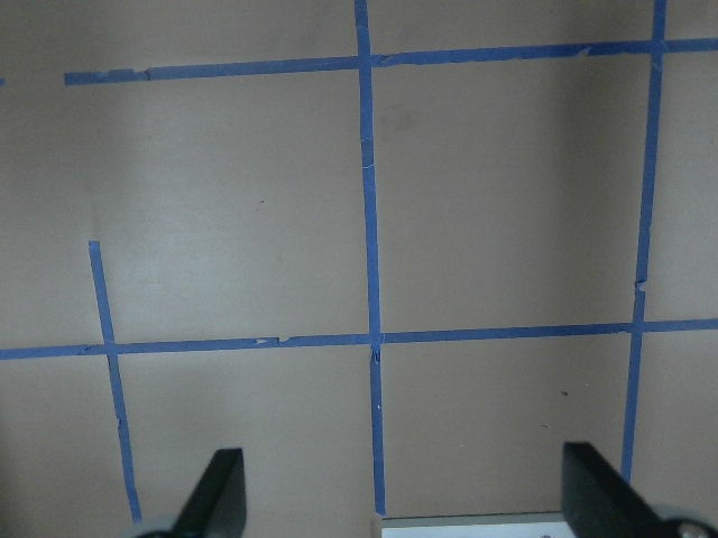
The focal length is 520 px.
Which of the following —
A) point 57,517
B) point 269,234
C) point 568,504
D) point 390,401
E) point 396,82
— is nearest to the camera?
point 568,504

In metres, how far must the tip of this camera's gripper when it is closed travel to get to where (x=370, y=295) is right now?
0.314

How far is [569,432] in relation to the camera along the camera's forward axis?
49.9 centimetres

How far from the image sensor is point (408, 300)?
47.3cm

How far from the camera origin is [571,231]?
456 mm

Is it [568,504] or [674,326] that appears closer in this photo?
[568,504]

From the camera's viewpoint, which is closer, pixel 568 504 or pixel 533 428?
pixel 568 504

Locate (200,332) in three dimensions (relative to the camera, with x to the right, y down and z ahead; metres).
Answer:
(-0.149, 0.058, 0.482)

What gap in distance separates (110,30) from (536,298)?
1.405 feet

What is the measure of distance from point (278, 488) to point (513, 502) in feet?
0.765

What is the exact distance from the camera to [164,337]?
48.4cm

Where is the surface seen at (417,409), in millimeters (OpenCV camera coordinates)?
(54, 134, 496)

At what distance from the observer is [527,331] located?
18.80 inches

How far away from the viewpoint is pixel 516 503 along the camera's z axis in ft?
1.698

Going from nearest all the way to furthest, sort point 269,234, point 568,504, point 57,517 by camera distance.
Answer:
1. point 568,504
2. point 269,234
3. point 57,517

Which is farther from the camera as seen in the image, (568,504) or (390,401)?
(390,401)

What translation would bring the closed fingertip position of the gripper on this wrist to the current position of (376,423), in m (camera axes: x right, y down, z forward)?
(0.003, 0.090, 0.340)

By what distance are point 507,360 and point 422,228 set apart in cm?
14.8

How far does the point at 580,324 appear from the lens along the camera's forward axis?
0.475 metres

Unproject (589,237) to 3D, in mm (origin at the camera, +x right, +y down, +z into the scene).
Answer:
(200, -28, 457)

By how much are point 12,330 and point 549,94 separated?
52.3cm

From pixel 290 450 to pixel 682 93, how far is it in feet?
1.546

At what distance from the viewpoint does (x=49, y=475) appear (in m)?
0.518

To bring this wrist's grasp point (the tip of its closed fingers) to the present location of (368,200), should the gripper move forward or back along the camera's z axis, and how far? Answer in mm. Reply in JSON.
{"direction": "forward", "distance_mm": 293}

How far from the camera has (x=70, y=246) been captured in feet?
1.529

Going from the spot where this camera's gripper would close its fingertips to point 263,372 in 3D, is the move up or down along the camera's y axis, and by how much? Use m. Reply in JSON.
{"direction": "down", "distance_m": 0.040}

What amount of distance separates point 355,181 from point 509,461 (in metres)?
0.308
